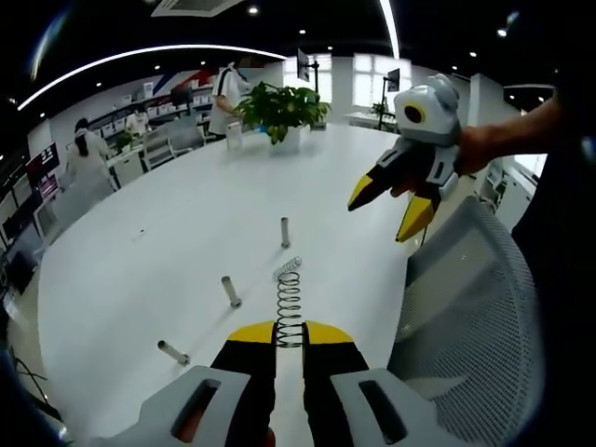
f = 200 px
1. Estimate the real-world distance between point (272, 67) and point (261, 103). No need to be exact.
604 centimetres
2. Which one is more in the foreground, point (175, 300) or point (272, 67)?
point (175, 300)
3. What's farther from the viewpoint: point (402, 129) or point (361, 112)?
point (361, 112)
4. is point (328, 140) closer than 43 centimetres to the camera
nope
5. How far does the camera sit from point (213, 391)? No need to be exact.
5 centimetres
